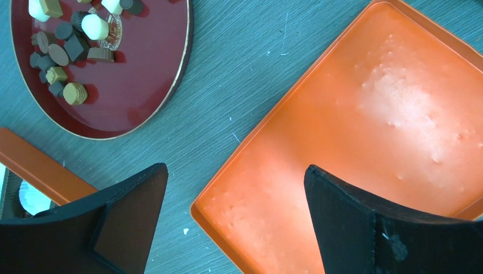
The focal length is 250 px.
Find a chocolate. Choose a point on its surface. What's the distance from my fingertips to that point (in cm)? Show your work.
Where the fingertips would meet: at (233, 170), depth ≈ 14.9 cm
Chocolate: at (101, 54), depth ≈ 31.9 cm
Forward = object depth - fingertip depth = 31.9 - 14.9 = 17.0 cm
Right of the fingertips ≈ -17.6 cm
Down from the fingertips ≈ -13.0 cm
Distance = √(forward² + right² + down²) = √(17.0² + (-17.6)² + (-13.0)²) = 27.7 cm
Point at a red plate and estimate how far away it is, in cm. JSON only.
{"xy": [131, 85], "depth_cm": 33.6}
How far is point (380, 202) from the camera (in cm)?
8.7
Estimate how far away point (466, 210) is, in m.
0.234
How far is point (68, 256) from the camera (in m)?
0.064
